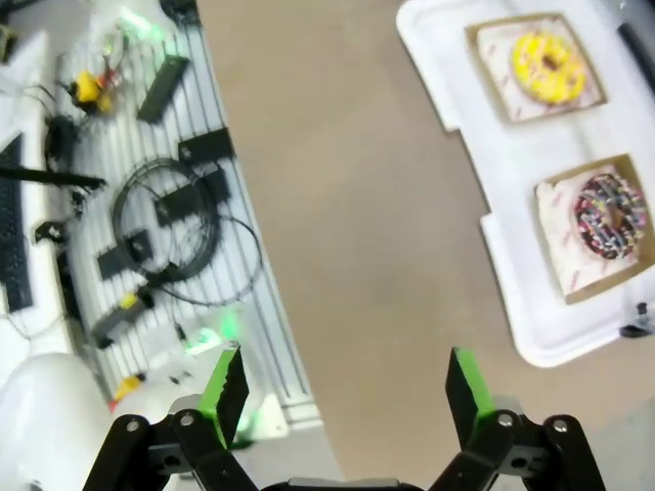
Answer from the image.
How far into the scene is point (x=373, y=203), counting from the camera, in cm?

40.9 centimetres

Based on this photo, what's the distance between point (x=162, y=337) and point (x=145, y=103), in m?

0.453 metres

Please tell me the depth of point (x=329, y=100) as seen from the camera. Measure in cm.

42.0 centimetres

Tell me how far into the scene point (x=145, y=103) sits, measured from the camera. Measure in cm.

62.8 centimetres

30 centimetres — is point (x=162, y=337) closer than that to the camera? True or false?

false

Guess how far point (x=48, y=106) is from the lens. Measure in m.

0.679 metres

